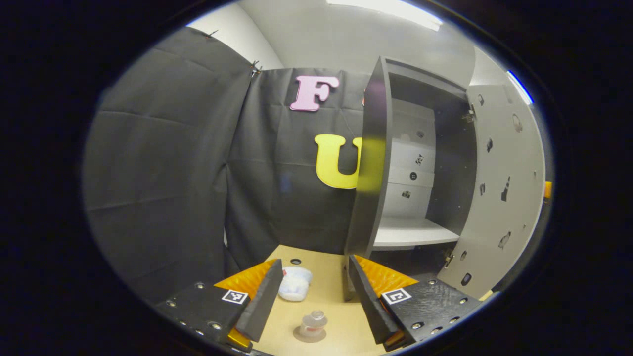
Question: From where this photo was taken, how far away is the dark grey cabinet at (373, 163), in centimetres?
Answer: about 46 centimetres

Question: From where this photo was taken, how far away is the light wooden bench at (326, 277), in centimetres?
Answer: about 63 centimetres

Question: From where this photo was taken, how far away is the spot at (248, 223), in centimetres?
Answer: about 90 centimetres

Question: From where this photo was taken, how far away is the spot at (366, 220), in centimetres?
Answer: about 46 centimetres

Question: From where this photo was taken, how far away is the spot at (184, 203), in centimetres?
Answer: about 58 centimetres

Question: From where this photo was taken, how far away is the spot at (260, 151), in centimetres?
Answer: about 88 centimetres

